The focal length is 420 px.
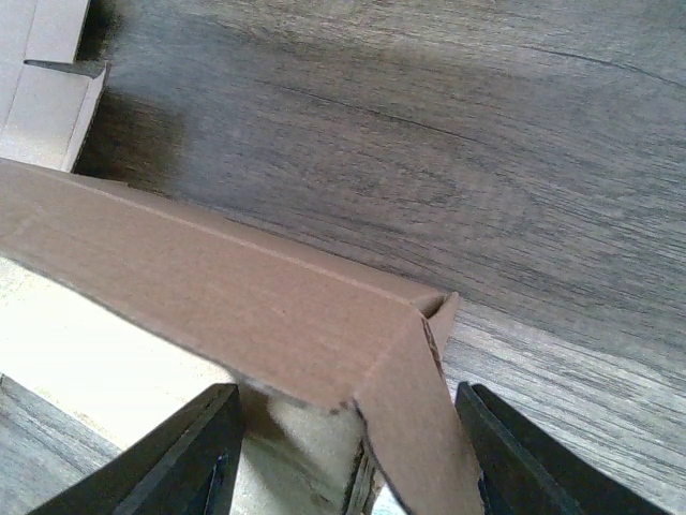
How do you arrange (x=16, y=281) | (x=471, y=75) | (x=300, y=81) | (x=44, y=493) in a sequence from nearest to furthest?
(x=16, y=281) → (x=471, y=75) → (x=300, y=81) → (x=44, y=493)

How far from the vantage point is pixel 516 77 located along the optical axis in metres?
0.176

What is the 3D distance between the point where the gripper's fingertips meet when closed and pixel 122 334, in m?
0.058

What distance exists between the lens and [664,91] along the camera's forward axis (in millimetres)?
159

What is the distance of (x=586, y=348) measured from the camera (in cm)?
15.7

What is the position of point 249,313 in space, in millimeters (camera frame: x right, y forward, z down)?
(-19, 87, 12)

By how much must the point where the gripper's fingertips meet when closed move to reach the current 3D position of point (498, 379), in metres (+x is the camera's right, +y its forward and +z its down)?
(0.061, 0.070, 0.014)

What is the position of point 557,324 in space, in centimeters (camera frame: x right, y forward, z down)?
(8.4, 16.1, 2.6)

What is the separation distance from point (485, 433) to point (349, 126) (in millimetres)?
154

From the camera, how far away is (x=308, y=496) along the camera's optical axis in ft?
0.281

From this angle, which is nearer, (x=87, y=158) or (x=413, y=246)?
(x=413, y=246)

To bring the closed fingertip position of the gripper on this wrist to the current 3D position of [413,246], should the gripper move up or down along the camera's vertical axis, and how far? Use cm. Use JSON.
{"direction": "up", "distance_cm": 3.9}

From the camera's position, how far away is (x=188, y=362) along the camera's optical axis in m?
0.094

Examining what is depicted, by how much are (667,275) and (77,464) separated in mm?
290

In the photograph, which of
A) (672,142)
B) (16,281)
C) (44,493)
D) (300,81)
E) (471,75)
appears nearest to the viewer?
(16,281)

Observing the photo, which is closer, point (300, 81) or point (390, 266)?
point (390, 266)

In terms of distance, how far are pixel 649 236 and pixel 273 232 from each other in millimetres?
155

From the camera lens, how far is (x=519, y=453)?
0.206ft

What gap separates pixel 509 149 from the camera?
0.569ft

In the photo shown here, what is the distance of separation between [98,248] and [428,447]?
0.092 meters

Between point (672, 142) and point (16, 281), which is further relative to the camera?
point (672, 142)

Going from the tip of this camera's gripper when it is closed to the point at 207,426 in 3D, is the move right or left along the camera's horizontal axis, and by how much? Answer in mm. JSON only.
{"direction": "left", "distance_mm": 25}

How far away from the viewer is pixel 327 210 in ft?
0.640

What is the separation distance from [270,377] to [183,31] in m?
0.231

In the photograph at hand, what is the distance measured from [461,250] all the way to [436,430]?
0.102 metres

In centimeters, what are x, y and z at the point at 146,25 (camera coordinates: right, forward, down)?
(-11.4, 24.2, -13.6)

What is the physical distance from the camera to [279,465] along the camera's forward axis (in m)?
0.088
